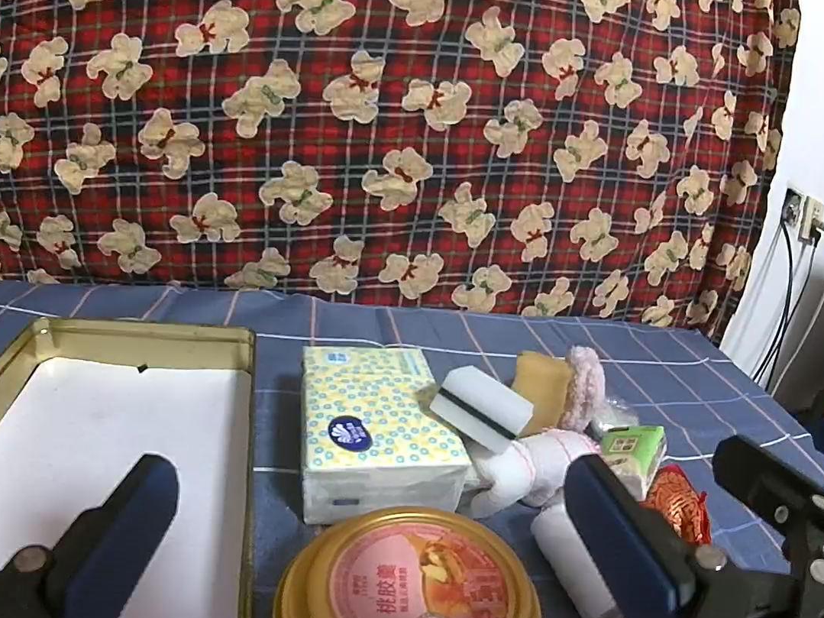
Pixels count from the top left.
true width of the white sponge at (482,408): 0.053 m
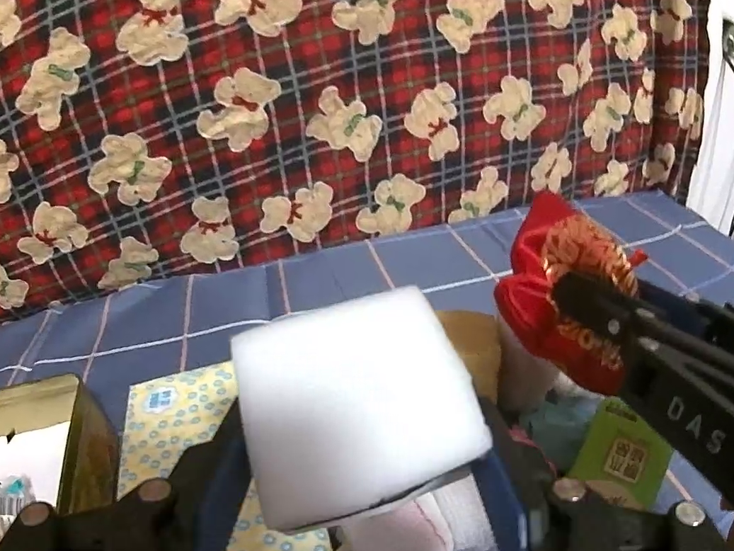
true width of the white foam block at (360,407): 0.056 m
